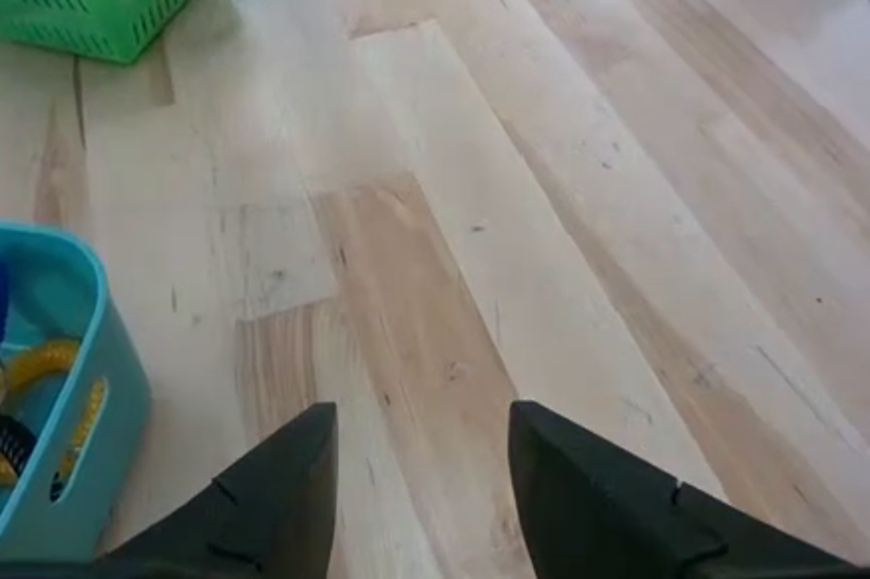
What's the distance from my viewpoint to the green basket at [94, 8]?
~28.0 cm
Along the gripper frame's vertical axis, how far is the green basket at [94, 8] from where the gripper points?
up: 8.5 cm
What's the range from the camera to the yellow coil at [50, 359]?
~21.4 cm
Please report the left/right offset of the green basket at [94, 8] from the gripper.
left: 13.0 cm
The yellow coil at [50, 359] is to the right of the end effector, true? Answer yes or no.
no
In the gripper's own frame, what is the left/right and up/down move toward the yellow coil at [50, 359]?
left: 11.6 cm / down: 3.2 cm
